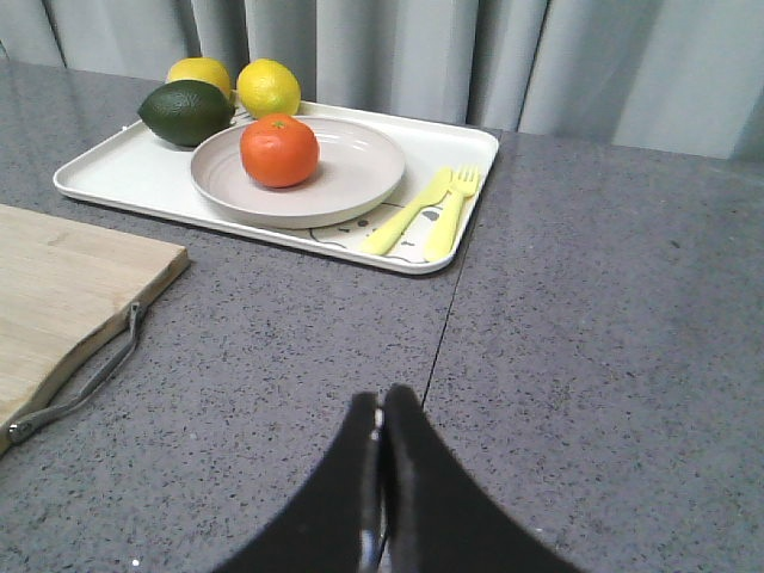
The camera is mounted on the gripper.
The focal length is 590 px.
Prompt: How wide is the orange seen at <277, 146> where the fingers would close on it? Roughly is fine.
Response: 3 in

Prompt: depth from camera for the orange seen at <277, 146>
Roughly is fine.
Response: 20 in

